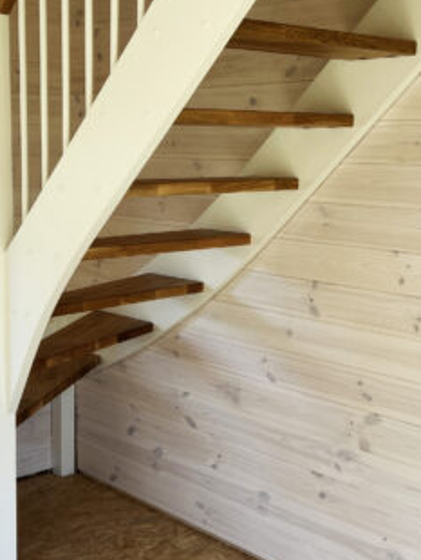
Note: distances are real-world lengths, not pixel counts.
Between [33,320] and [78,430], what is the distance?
1548mm

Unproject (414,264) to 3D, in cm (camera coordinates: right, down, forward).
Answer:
(63, -5, 282)

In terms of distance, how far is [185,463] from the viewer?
3.71m

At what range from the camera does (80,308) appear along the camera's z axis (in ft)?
9.51

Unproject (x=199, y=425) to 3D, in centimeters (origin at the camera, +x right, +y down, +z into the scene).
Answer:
(-5, 58, 362)

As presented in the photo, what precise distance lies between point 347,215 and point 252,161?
1.26ft

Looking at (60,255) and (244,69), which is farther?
(244,69)

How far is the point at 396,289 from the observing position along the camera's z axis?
9.44 feet

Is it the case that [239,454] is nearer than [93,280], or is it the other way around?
[239,454]

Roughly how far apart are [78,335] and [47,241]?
82cm

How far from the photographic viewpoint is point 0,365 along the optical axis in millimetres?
2954

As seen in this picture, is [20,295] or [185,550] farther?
[185,550]

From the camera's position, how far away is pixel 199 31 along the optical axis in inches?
84.0

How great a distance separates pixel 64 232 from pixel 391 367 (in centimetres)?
113

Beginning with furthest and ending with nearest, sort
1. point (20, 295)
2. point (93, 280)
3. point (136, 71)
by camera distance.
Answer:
1. point (93, 280)
2. point (20, 295)
3. point (136, 71)

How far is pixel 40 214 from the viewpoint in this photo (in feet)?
8.88

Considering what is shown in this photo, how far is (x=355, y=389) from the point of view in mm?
3040

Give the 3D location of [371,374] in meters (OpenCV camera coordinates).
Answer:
(0.52, 0.31, 2.98)

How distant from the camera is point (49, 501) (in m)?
3.93

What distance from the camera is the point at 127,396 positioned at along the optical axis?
396cm

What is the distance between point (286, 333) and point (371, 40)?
1164mm

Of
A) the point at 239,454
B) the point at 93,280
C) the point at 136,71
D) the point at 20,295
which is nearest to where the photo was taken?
the point at 136,71

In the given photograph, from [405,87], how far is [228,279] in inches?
37.2
